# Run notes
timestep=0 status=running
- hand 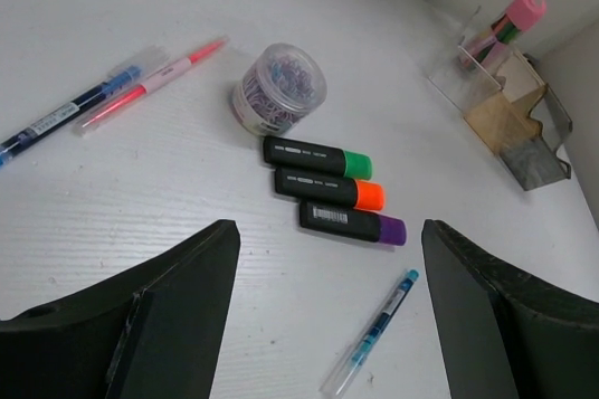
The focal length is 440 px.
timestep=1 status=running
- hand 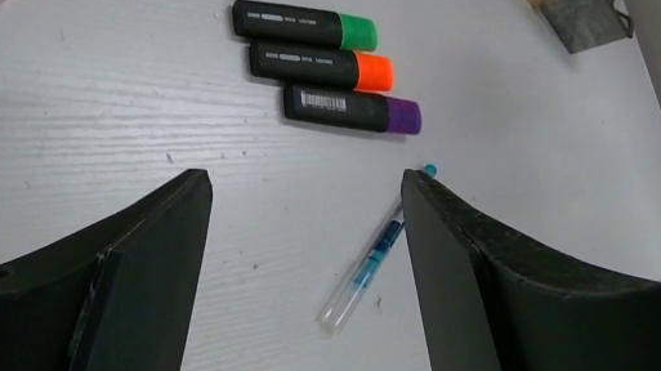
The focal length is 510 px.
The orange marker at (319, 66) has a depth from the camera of 319 millimeters.
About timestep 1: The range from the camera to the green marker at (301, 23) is 320 millimeters.
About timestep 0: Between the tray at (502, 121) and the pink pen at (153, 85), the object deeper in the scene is the tray.
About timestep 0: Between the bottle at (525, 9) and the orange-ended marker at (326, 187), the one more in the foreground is the orange-ended marker.
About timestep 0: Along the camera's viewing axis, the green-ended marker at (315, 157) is 366 millimeters out.
